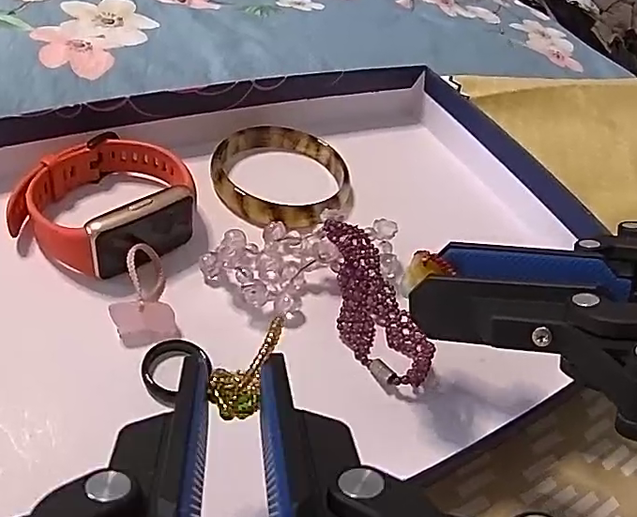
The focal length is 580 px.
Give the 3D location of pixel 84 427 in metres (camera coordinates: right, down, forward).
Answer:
(-0.069, 0.052, 0.159)

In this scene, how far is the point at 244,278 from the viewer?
207 millimetres

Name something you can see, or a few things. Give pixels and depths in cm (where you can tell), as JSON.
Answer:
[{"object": "purple bead bracelet", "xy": [365, 298]}, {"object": "black ring", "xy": [165, 366]}, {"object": "horn-coloured bangle", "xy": [282, 186]}, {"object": "clear bead bracelet", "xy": [271, 261]}, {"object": "pink charm", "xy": [135, 322], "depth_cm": 17.8}, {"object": "gold chain", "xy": [238, 394]}]

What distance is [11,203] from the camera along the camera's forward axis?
0.190 meters

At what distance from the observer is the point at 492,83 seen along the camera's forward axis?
0.364m

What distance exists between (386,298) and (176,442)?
13.2cm

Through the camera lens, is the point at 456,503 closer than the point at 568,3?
Yes

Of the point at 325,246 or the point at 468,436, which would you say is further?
the point at 325,246

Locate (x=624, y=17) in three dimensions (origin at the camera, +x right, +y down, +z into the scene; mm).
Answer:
(938, -685, 1440)

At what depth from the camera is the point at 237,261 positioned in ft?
0.698

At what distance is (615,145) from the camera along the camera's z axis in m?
0.365

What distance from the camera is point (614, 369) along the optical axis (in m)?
0.111

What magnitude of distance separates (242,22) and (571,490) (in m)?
0.513

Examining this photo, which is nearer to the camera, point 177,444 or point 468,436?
point 177,444

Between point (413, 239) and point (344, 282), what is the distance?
0.053 metres

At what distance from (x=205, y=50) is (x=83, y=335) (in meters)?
0.361

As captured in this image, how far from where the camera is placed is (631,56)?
142.8 centimetres

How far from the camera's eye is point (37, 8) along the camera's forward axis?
1.457 ft
